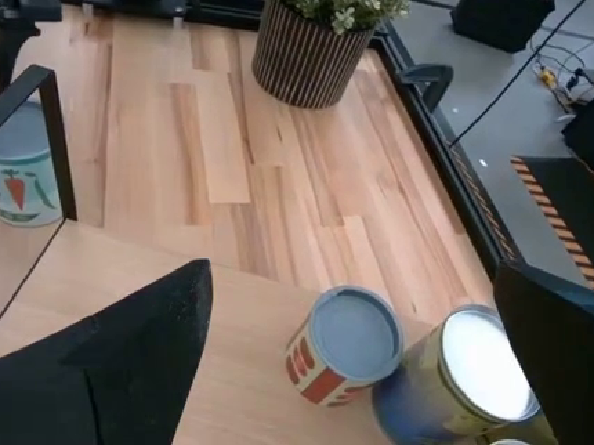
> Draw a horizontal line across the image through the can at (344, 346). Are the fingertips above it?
Yes.
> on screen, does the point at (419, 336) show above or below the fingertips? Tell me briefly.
The point at (419, 336) appears below the fingertips in the picture.
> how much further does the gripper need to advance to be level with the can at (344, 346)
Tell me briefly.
That'd be 13.8 centimeters.
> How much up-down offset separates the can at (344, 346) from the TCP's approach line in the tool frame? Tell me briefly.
Move 13.1 centimeters down.
